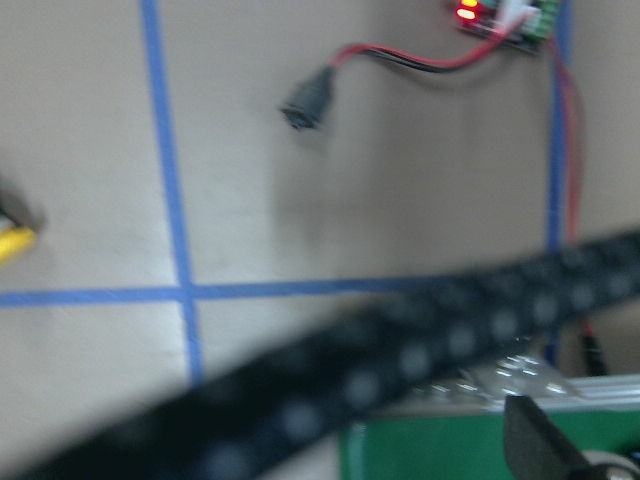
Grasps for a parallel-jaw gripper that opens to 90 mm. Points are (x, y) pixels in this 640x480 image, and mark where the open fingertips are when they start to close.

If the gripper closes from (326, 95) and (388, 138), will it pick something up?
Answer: No

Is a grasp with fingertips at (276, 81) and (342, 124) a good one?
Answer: Yes

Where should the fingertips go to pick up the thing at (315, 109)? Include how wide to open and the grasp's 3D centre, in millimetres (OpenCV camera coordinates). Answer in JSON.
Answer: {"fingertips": [[285, 75], [342, 124]], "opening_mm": 43, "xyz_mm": [-5, -83, 272]}

